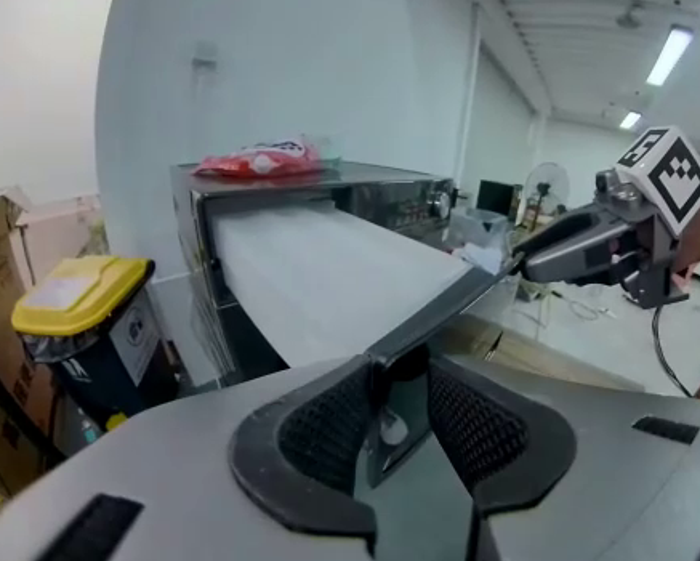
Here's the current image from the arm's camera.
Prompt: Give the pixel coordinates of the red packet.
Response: [257, 162]

